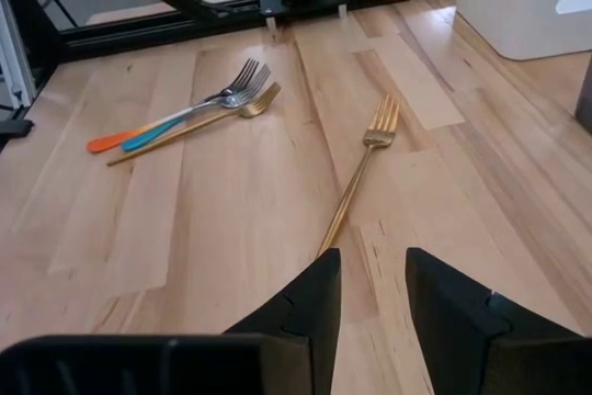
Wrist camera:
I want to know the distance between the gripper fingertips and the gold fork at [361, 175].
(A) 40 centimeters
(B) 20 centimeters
B

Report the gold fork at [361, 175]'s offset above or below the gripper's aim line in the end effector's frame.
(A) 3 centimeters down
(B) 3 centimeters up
A

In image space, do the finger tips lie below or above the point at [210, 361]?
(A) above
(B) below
A

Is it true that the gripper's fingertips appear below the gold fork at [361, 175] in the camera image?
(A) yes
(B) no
A

